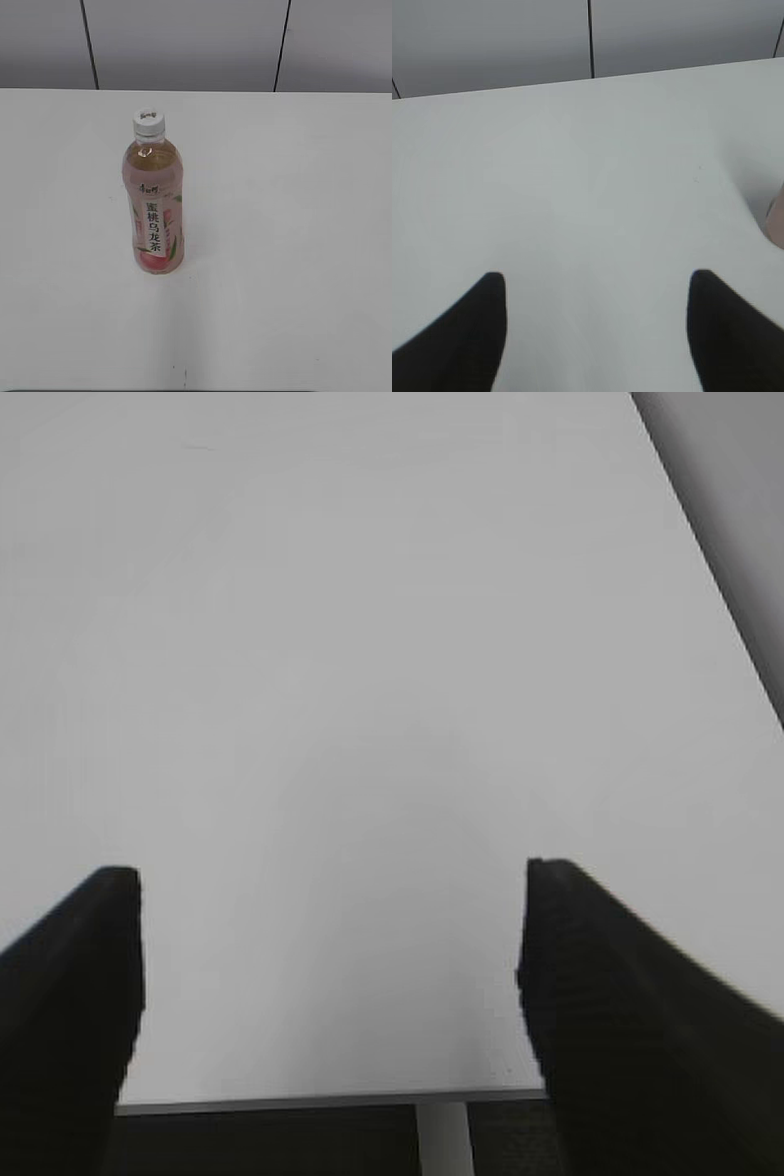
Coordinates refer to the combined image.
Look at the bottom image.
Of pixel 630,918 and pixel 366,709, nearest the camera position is pixel 630,918.
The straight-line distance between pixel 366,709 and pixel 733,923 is 8.2 inches.
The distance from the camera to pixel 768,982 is 15.0 inches.
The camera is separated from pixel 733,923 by 15.5 inches.
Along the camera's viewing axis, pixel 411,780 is 16.7 inches out.
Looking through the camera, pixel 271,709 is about 17.4 inches away.
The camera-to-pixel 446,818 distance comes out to 16.3 inches.
